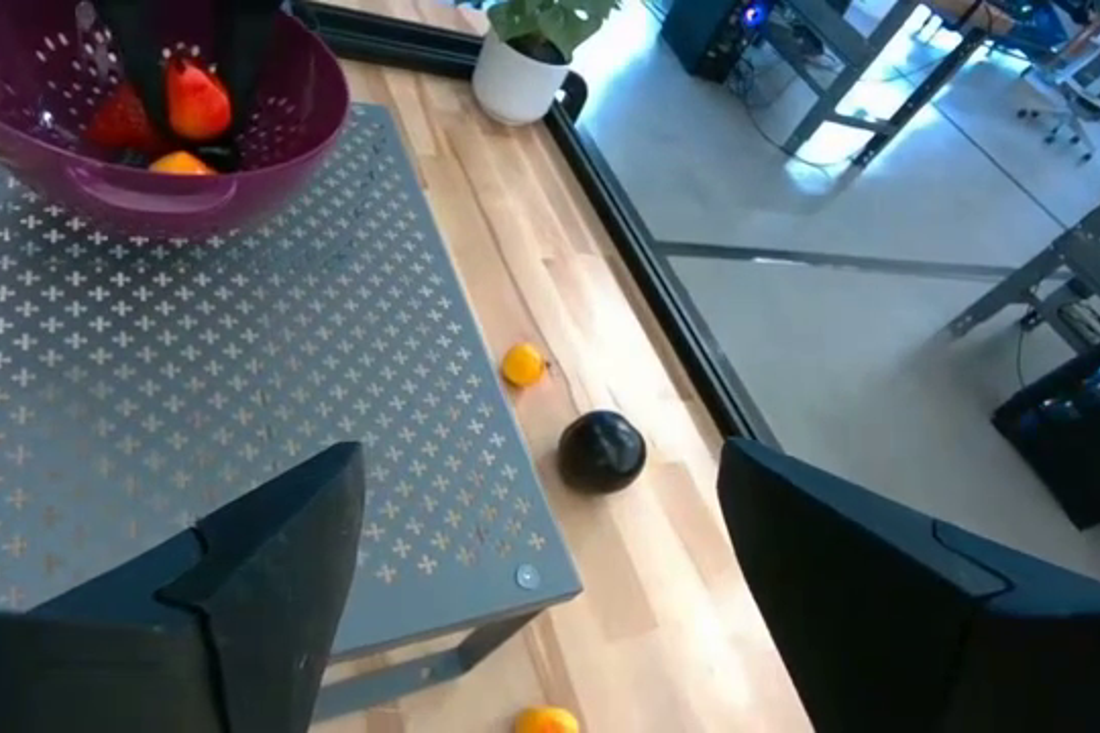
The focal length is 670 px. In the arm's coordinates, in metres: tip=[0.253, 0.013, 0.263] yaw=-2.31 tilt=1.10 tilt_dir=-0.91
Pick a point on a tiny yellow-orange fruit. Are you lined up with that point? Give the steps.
Tiny yellow-orange fruit: at (524, 359)
Where the gripper would land if lowered straight down: (391, 698)
Offset right in the image ≈ 0.094 m
Offset up in the image ≈ 0.264 m
Image right, in the arm's axes = (cos(yaw), sin(yaw)) = (cos(-2.31), sin(-2.31)) = (-0.674, -0.739)
Image up, in the arm's axes = (-sin(yaw), cos(yaw)) = (0.739, -0.674)
Move = offset right × image right + offset up × image up = 0.094 × (-0.674, -0.739) + 0.264 × (0.739, -0.674) = (0.132, -0.247) m
Target = tip + move = (0.253, 0.013) + (0.132, -0.247) = (0.385, -0.234) m
Distance to move = √(0.132² + (-0.247)²) = 0.280 m
Lined up (within 0.02 m)? 0.280 ≥ 0.02, so no
